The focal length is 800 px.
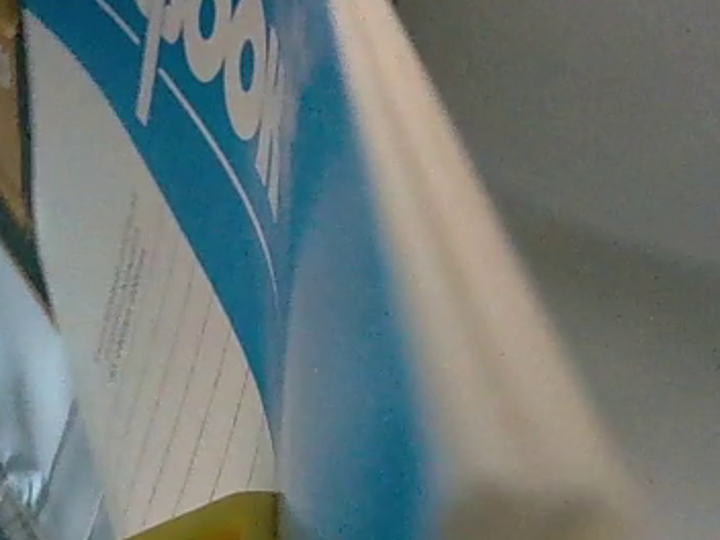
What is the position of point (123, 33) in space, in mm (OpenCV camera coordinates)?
(-45, -45, 148)

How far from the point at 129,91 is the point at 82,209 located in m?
0.05

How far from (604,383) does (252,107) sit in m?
0.09

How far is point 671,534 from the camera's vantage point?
0.511ft

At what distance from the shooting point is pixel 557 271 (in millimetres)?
155

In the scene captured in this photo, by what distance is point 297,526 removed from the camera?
0.246ft

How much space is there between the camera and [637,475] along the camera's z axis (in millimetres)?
157

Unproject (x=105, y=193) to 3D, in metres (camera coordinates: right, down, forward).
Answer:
(-0.057, -0.017, 0.173)

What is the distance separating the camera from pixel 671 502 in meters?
0.15

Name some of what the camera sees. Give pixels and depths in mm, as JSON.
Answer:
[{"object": "notebook", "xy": [217, 189], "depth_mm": 132}]

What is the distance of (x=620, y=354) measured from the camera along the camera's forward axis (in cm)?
15.4

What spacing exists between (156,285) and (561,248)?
79 mm

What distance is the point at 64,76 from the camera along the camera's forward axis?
0.18m

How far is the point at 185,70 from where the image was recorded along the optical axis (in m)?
0.13
